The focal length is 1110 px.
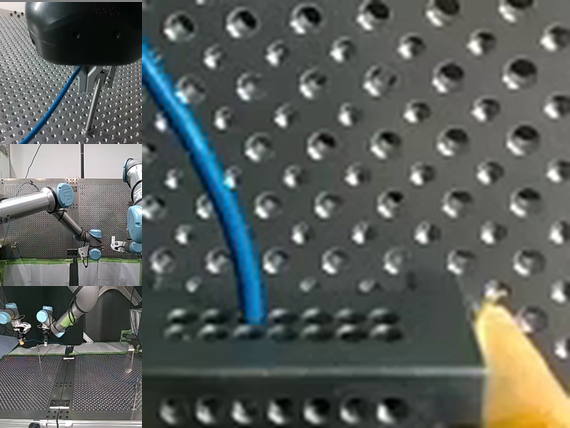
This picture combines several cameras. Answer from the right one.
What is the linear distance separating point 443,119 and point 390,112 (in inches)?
0.61

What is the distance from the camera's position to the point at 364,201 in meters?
0.34

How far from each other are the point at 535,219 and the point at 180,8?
0.405 ft

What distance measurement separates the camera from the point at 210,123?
34.4cm

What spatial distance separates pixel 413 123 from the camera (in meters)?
0.33

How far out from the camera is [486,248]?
344 millimetres

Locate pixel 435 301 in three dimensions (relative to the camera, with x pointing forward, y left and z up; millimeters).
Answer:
(124, -9, -10)

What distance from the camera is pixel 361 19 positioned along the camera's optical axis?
32.1cm

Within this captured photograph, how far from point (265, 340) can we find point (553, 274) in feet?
0.79

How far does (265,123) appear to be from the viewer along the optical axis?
1.116 ft

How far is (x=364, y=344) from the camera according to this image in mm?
115

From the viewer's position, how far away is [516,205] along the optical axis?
33.9cm

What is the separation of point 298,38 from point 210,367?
0.23 metres

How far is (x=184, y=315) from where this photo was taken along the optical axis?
120 mm

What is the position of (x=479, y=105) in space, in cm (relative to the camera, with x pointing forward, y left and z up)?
(32.8, -3.6, 3.2)

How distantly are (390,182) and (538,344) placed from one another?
0.07m

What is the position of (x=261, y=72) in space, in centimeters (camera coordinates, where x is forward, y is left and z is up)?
(33.3, 2.8, 4.3)
